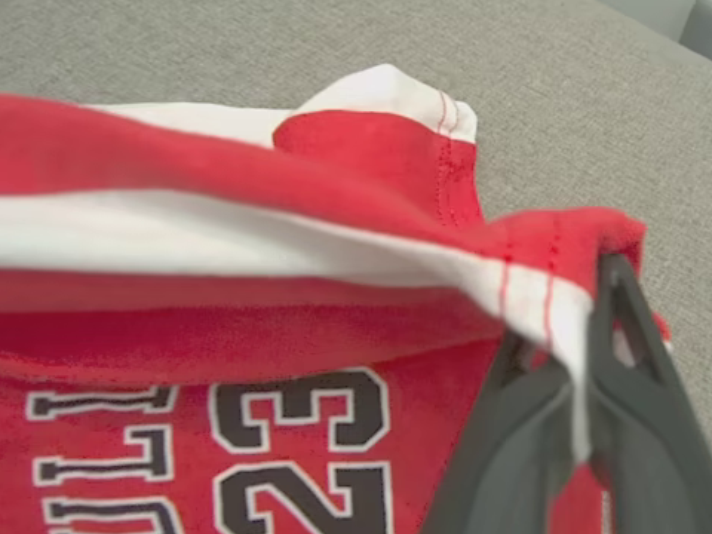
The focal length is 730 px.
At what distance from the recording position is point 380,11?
0.317 metres

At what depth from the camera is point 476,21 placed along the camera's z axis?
1.044ft

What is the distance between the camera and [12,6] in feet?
1.005

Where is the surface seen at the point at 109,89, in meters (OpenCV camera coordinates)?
(-0.084, -0.063, 0.281)

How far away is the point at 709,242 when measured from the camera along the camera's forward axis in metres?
0.247

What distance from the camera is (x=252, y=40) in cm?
29.8

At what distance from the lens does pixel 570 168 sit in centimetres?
26.6

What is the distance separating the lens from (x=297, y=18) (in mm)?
308

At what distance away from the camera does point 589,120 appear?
0.928 feet

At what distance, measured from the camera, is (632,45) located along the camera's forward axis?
0.327m

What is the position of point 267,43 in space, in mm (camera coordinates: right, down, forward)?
(-33, -87, 297)
